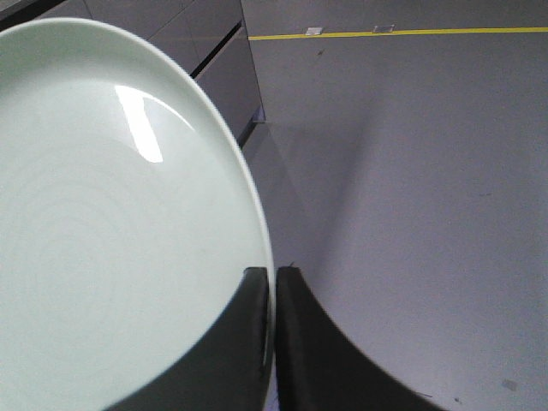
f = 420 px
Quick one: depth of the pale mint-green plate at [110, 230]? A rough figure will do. Around 16 cm.
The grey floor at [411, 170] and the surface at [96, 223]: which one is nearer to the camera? I'd say the surface at [96, 223].
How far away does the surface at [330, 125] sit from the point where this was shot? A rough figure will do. 193 cm or so.
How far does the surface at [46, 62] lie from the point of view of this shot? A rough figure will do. Its depth is about 16 cm.
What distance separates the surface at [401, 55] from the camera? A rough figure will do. Approximately 230 cm.
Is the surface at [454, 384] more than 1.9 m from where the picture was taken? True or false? false
